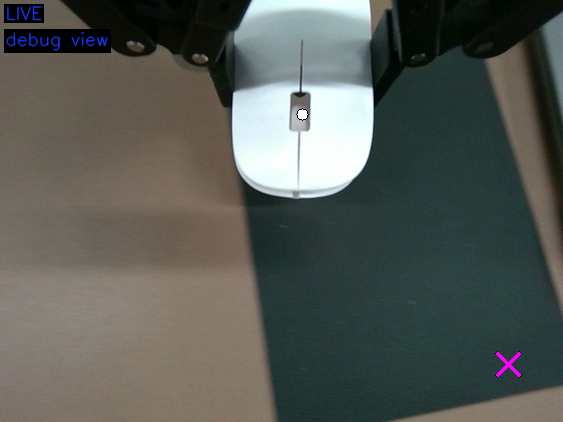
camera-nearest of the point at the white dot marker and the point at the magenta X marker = the point at the white dot marker
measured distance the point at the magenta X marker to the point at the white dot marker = 7 in
